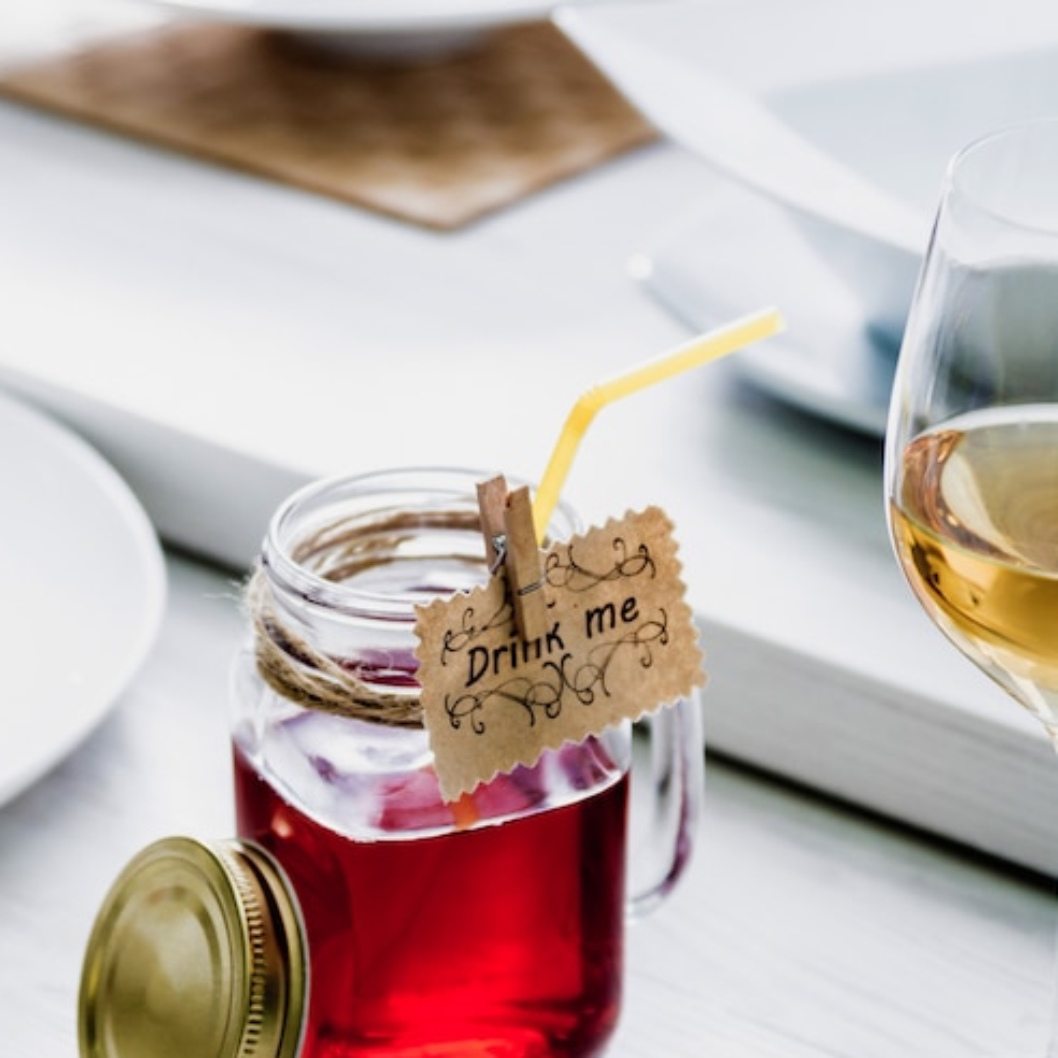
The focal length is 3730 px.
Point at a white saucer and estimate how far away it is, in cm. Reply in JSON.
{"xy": [788, 280], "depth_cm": 103.8}
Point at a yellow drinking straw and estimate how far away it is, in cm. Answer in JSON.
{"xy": [633, 385], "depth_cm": 76.3}
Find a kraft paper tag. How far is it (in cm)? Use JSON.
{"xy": [562, 665], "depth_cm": 75.6}
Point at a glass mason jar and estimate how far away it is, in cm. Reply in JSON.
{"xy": [420, 869], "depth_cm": 76.7}
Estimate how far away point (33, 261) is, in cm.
113.4
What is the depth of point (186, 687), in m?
0.94
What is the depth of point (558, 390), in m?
1.05
